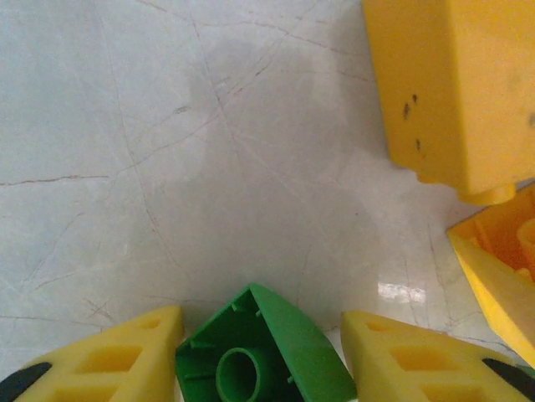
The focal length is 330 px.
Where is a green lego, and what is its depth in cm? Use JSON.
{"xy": [259, 351], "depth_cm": 8.0}
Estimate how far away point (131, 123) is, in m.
0.077
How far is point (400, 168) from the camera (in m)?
0.083
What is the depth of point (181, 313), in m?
0.087
